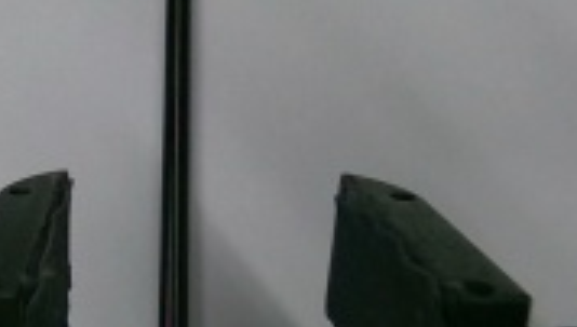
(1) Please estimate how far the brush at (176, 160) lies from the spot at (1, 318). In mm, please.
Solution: The distance is about 85 millimeters.
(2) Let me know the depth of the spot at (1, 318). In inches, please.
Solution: About 2.6 inches from the camera.
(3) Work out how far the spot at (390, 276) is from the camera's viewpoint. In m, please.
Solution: The camera is 0.087 meters from the spot at (390, 276).
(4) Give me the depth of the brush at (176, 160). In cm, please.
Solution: Depth: 14.8 centimeters.
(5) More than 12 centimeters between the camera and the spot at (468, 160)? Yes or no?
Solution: yes
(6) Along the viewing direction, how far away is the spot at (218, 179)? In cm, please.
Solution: Close to 14.9 centimeters.
